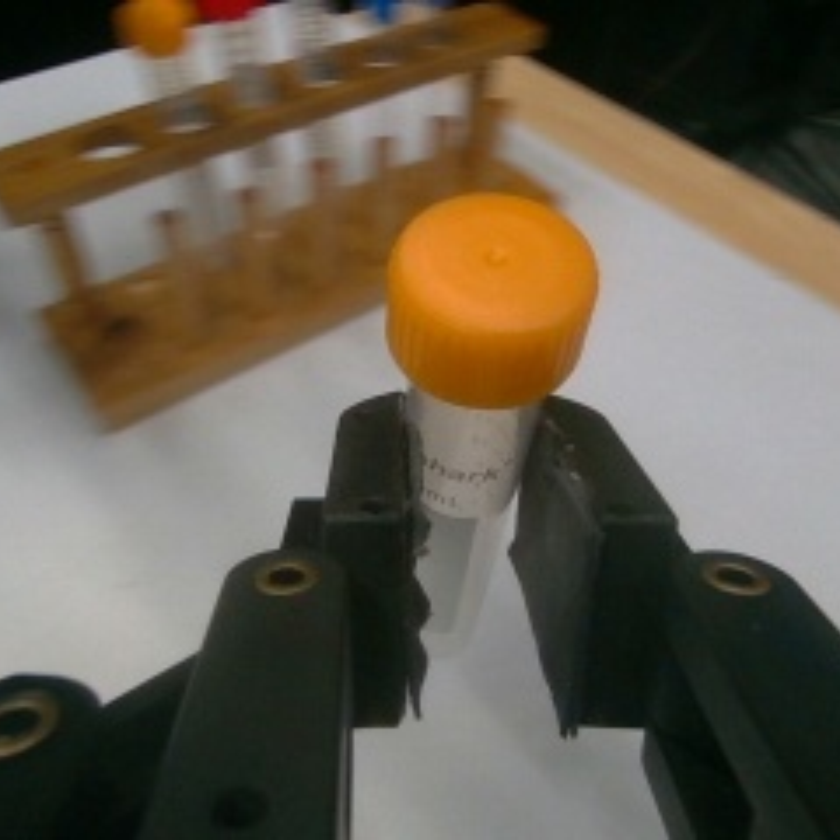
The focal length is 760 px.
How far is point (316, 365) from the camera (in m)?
0.315
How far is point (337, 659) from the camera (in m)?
0.060
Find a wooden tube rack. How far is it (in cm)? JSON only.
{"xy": [159, 330], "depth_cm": 30.5}
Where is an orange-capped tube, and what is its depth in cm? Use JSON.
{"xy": [491, 271], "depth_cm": 5.9}
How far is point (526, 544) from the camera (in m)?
0.096
